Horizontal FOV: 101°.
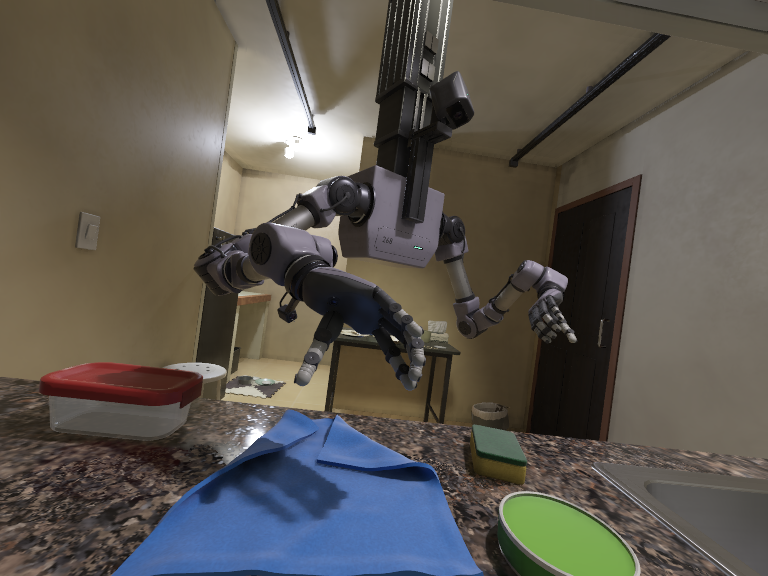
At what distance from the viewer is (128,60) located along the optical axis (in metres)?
1.162

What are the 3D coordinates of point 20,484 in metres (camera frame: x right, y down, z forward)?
(-0.345, 0.187, 0.302)

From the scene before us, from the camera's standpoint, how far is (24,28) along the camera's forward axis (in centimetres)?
82.5

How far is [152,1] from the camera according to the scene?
1237 millimetres

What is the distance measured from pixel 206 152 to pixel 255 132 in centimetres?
160.6

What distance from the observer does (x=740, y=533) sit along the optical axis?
475 mm

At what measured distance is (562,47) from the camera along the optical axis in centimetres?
164.8

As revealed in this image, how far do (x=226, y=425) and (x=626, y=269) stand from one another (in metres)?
2.407

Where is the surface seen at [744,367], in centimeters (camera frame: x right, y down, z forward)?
(155.2, 34.2, 137.1)

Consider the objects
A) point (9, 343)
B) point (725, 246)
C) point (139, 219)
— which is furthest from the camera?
point (725, 246)

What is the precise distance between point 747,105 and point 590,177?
1039 mm

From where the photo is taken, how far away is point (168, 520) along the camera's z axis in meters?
0.272

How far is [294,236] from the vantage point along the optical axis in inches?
17.23

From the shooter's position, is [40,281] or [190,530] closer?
[190,530]

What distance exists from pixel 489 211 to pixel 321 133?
5.677 ft

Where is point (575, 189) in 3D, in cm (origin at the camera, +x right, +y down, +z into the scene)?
(162.3, -83.5, 270.0)

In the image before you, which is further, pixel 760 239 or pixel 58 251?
pixel 760 239

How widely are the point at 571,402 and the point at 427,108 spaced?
7.736ft

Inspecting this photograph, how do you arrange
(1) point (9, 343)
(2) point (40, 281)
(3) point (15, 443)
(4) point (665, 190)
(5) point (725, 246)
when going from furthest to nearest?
(4) point (665, 190), (5) point (725, 246), (2) point (40, 281), (1) point (9, 343), (3) point (15, 443)

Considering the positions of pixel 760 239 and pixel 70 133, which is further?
pixel 760 239

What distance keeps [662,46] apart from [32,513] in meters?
2.519

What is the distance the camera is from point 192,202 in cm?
169.1

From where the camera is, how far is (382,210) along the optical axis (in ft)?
2.963
